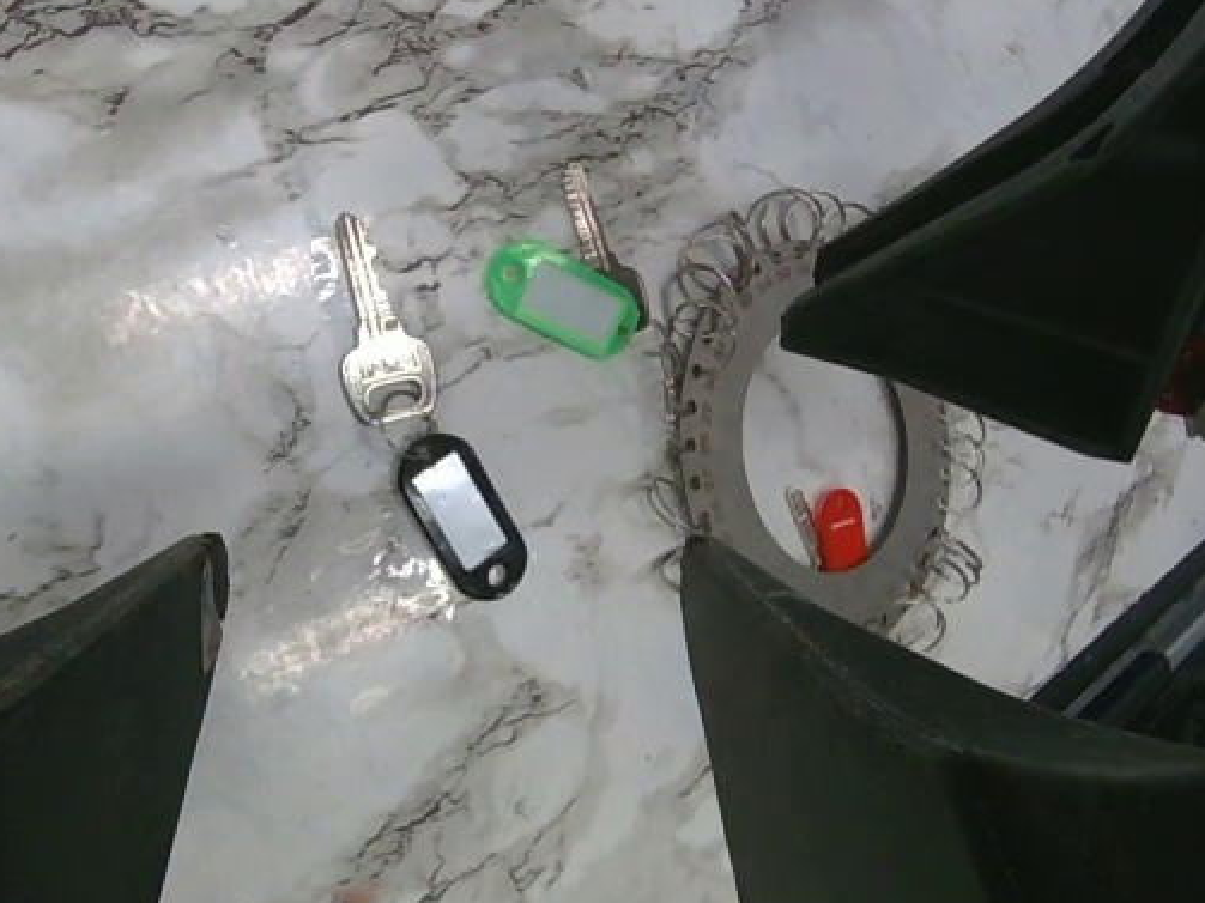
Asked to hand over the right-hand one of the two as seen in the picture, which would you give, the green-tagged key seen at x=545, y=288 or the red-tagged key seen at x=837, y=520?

the red-tagged key

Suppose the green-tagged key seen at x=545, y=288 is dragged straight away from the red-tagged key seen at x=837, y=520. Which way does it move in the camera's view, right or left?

left

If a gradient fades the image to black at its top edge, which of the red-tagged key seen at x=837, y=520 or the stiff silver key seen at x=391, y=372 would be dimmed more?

the stiff silver key

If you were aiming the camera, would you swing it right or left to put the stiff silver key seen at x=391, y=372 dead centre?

left

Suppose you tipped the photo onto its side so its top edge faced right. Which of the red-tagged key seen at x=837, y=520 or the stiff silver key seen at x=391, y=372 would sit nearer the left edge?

the red-tagged key

